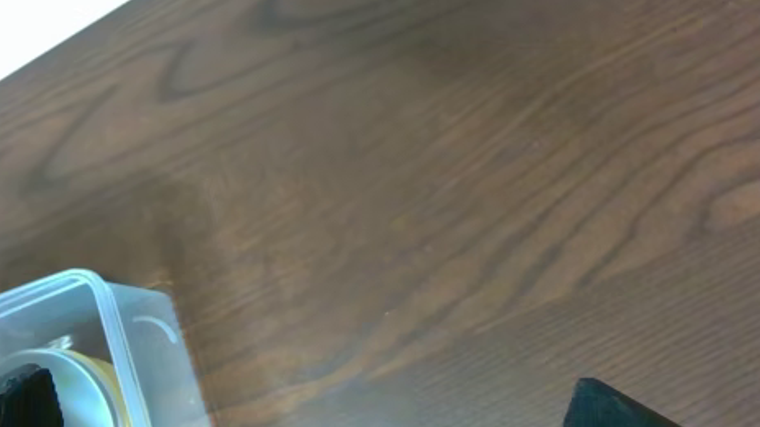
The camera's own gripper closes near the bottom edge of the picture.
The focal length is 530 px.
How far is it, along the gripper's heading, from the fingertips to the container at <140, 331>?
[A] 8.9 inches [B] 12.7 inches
A
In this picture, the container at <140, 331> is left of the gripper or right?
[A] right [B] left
B
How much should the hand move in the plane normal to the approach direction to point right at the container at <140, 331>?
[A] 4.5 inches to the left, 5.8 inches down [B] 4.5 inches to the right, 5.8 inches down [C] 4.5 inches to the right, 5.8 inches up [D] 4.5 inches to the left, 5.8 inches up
A
